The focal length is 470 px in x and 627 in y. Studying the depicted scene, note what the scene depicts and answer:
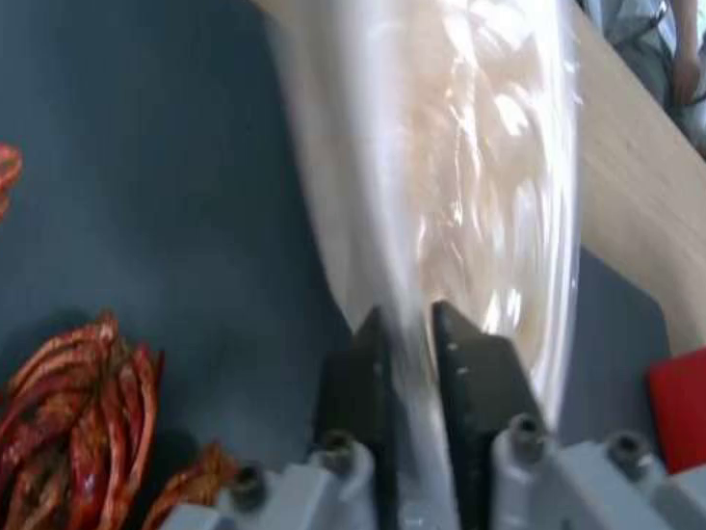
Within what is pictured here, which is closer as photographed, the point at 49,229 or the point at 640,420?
the point at 49,229

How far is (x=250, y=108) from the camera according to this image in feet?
0.652

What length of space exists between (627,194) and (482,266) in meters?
0.339

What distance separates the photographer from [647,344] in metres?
0.368

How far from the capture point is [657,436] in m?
0.328

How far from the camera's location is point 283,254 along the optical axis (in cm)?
18.8

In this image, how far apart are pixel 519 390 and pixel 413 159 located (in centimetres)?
7.9

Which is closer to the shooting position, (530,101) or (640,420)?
(530,101)

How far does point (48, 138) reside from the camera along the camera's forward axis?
0.487ft

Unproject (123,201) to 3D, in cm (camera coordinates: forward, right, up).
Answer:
(15.7, -7.5, 1.5)

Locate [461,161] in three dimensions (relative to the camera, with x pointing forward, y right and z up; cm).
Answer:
(17.5, 4.1, 2.9)

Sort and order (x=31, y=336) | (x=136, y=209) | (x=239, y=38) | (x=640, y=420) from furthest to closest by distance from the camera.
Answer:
1. (x=640, y=420)
2. (x=239, y=38)
3. (x=136, y=209)
4. (x=31, y=336)

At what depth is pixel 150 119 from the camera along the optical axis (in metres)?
0.171

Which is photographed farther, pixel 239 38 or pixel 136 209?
pixel 239 38

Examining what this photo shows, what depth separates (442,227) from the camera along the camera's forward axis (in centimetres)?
16.7

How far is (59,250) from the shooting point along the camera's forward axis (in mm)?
141

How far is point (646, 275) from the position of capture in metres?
0.409

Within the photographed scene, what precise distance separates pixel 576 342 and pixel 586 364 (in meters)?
0.013

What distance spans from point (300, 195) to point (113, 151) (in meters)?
0.071

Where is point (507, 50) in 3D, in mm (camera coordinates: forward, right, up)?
(190, 62, 64)

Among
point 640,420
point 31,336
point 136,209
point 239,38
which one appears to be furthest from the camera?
point 640,420

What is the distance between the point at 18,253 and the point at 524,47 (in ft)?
0.606
